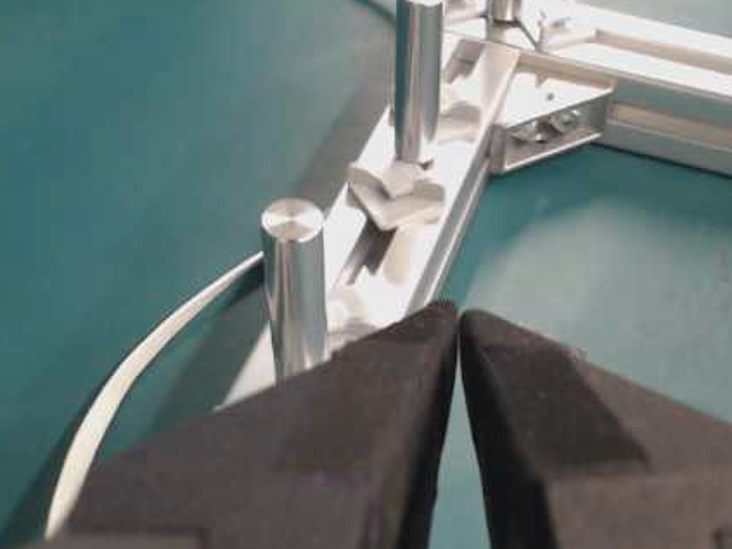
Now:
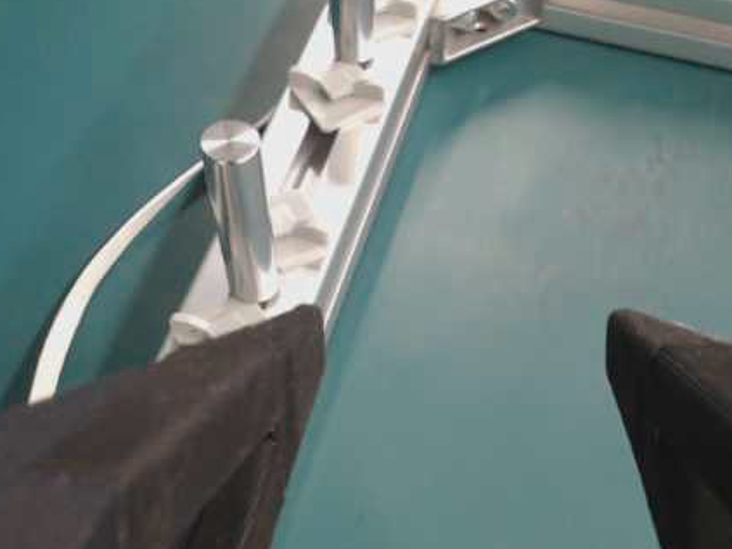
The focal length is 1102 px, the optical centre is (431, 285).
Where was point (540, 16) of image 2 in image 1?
[602, 130]
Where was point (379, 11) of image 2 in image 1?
[443, 113]
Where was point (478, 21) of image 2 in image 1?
[539, 132]
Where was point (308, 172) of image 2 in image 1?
[363, 270]
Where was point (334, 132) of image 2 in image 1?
[392, 230]
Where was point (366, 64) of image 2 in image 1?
[426, 165]
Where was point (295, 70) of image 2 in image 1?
[354, 166]
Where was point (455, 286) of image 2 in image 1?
hidden
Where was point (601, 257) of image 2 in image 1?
[666, 375]
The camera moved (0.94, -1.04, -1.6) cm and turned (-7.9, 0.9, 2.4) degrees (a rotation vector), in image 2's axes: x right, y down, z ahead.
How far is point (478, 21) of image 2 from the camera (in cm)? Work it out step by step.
In image 1: (539, 132)
Lens distortion: small
With the camera's turn undone = (539, 132) rotated by (7.9, -0.9, -2.4) degrees = (515, -31)
Shift in y = -31 - 21 = -52 px
Pixels from centre = -31 - 285 = -316 px
Depth = (focal length · move down - pixels from centre · move ahead) / shift = (1102 · (-1.04) - (-316) · (-1.6)) / (-52) = (-1146.08 - 505.6) / (-52) = -1651.68 / (-52) = 31.8 cm
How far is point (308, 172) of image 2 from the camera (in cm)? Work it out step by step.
In image 1: (363, 270)
Lens distortion: small
With the camera's turn undone = (363, 270) rotated by (7.9, -0.9, -2.4) degrees = (341, 120)
Shift in y = 120 - 172 = -52 px
Pixels from centre = 120 - 285 = -165 px
Depth = (focal length · move down - pixels from centre · move ahead) / shift = (1102 · (-1.04) - (-165) · (-1.6)) / (-52) = (-1146.08 - 264) / (-52) = -1410.08 / (-52) = 27.1 cm
